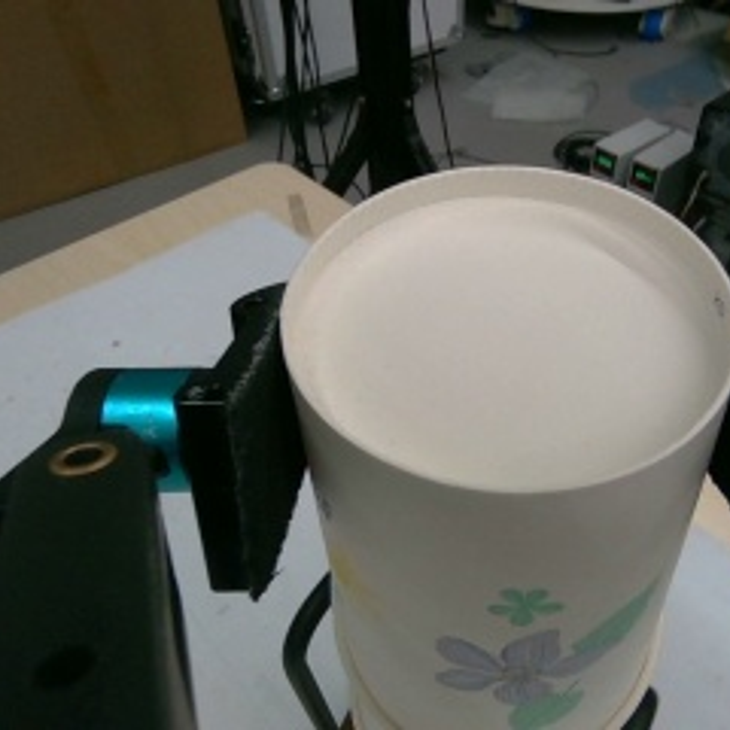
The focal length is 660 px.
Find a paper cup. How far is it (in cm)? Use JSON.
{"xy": [512, 323], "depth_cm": 9.0}
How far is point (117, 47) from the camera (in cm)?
155.6
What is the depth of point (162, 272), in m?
0.476
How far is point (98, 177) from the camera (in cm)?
172.2
